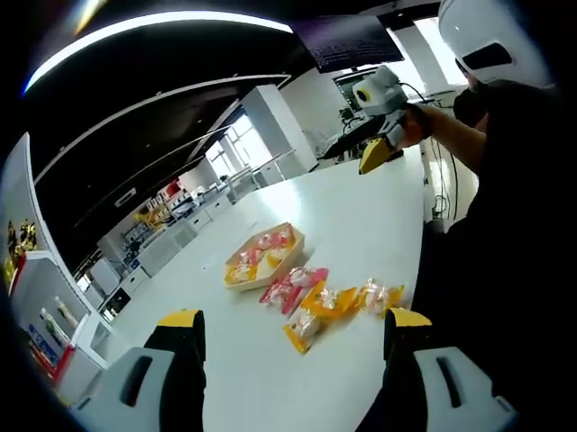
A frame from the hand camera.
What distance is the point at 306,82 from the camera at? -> roughly 3.94 metres
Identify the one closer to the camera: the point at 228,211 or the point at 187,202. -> the point at 228,211
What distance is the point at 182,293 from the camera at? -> roughly 0.49 metres
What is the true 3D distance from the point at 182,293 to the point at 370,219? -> roughly 0.57 metres
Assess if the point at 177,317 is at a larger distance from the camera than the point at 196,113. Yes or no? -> no
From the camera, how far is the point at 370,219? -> roughly 0.37 metres
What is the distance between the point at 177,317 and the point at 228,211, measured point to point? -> roughly 1.23 metres
